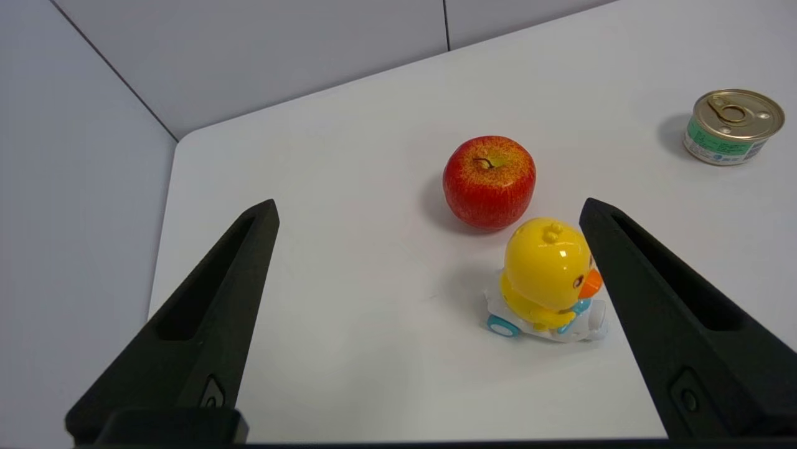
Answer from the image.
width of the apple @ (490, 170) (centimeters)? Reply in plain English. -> It's about 7.7 centimetres across.
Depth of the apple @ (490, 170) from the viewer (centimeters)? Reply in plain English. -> 33.5 centimetres, roughly.
